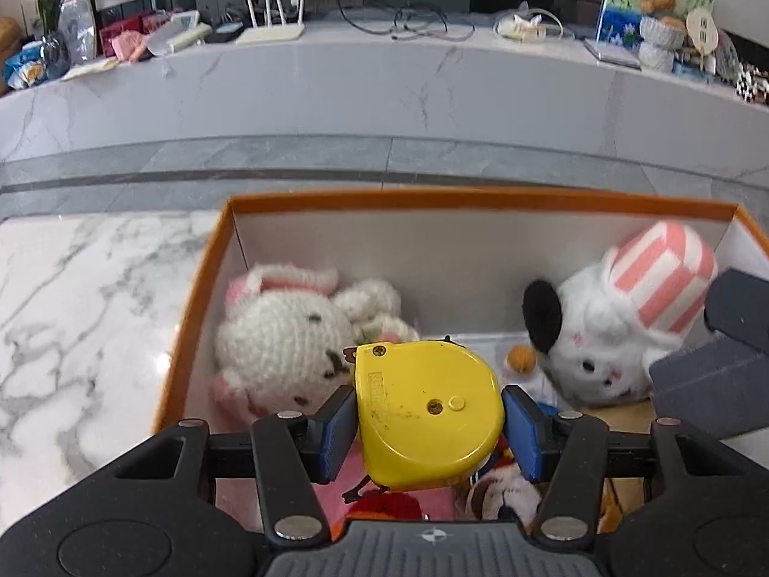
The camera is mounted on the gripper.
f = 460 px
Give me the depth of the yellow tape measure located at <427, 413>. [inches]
4.9 inches
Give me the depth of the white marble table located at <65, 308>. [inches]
10.7 inches
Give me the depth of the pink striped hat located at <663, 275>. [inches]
7.3 inches
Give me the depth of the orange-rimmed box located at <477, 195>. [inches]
7.9 inches
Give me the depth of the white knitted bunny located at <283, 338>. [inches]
6.2 inches
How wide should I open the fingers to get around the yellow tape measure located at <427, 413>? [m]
0.041 metres
